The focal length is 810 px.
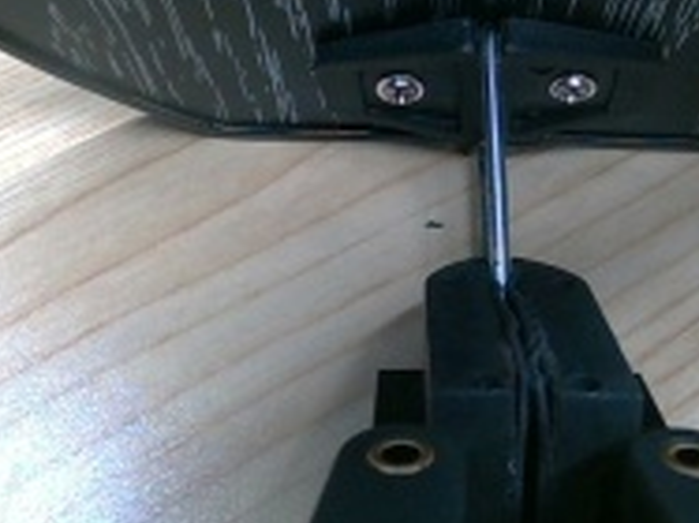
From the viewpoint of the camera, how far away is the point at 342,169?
0.133m

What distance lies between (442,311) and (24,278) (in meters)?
0.068

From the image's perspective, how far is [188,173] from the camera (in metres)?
0.133

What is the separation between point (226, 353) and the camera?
0.115 m

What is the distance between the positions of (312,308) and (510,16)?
5.2 cm

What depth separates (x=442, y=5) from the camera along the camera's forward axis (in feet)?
0.273

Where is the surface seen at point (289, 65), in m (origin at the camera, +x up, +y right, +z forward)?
(0.023, -0.007, 0.097)

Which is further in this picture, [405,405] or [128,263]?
[128,263]

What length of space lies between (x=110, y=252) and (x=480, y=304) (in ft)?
0.206

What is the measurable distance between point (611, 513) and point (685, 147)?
0.079m

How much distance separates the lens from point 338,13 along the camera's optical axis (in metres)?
0.086

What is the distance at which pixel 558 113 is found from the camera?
0.100m

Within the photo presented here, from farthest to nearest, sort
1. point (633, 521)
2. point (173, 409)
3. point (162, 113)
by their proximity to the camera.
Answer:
point (162, 113), point (173, 409), point (633, 521)

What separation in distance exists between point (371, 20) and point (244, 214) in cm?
4.9

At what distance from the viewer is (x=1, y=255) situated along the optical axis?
126mm

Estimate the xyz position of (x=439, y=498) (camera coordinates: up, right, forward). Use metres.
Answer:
(-0.019, 0.007, 0.064)

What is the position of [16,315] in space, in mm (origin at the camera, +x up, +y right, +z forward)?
(-8, -47, 120)

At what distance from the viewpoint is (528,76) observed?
9.1cm

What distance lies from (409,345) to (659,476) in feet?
0.174

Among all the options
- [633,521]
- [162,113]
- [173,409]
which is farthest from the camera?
[162,113]

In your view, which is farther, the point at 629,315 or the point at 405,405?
the point at 629,315

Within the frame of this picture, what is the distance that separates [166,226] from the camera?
0.128 metres
